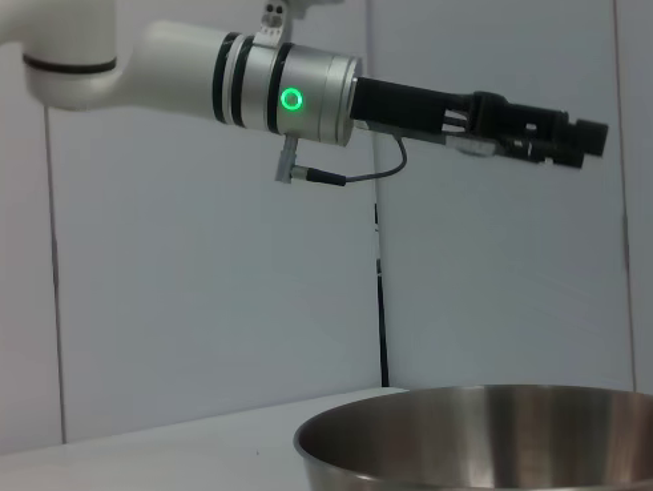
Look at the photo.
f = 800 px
The camera depth at the spot at pixel (357,212) is 104.0 centimetres.
The camera sees the spot at pixel (302,382) at a depth of 99.2 centimetres.
The distance between the camera and the spot at pixel (366,226) comes out to 104.7 centimetres.
